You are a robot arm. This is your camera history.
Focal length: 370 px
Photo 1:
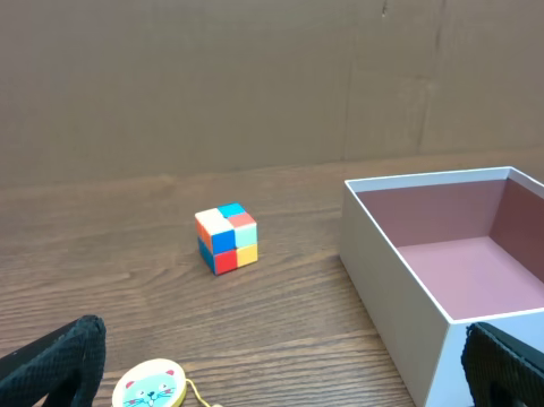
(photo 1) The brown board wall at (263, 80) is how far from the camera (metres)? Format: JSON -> {"estimate_m": 0.557}
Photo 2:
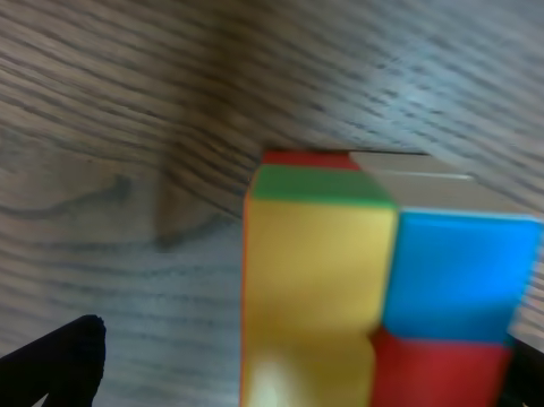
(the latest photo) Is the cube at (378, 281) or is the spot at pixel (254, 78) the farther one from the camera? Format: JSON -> {"estimate": "spot at pixel (254, 78)"}
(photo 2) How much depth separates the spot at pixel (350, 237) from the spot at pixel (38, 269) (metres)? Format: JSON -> {"estimate_m": 0.063}
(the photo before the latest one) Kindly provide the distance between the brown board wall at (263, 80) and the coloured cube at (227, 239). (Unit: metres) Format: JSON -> {"estimate_m": 0.294}
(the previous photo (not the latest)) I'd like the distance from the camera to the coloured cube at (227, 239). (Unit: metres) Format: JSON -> {"estimate_m": 0.367}
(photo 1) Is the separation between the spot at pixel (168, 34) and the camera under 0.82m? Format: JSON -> {"estimate": true}
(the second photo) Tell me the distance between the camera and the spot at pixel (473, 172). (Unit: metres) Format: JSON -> {"estimate_m": 0.106}
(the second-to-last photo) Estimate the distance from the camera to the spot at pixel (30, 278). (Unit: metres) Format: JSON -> {"estimate_m": 0.384}
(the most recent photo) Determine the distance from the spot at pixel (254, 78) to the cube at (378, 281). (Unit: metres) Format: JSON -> {"estimate_m": 0.066}
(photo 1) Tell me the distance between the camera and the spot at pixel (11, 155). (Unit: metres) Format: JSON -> {"estimate_m": 0.553}
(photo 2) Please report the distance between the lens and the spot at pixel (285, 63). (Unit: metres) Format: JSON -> {"estimate_m": 0.100}
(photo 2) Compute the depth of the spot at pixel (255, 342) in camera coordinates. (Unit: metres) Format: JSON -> {"estimate_m": 0.067}
